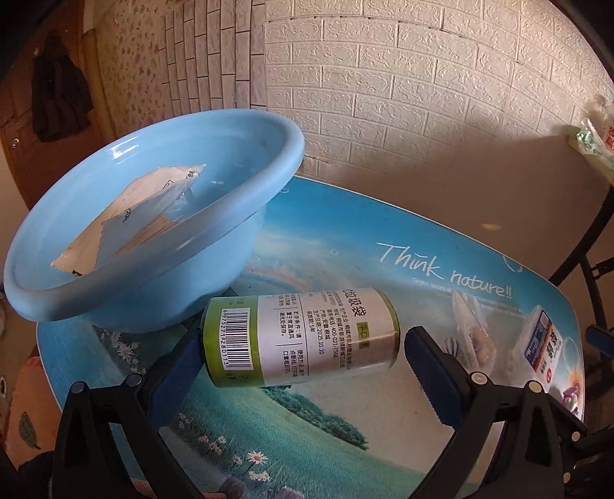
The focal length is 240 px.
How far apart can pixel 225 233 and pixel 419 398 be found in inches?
5.59

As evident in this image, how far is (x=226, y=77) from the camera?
619 mm

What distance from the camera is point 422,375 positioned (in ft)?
0.28

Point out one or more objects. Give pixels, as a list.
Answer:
- blue basin [153,215]

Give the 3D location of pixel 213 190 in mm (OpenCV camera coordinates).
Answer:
(-101, -76, 237)

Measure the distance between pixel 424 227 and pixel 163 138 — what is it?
30.6cm

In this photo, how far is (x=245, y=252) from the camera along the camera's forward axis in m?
0.15

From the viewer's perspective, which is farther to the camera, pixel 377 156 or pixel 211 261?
pixel 377 156

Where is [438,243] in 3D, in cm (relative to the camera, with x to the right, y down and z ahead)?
(13.4, -1.8, 21.2)

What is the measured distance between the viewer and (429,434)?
0.324ft

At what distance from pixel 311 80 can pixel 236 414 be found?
0.73 metres

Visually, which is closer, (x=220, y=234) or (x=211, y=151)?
(x=220, y=234)

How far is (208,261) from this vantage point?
105 mm

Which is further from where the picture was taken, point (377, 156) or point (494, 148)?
point (377, 156)

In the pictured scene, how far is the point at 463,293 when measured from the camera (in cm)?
17.1

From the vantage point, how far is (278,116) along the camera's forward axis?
6.47 inches

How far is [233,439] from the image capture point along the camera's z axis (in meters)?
0.10

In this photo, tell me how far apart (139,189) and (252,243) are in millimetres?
84
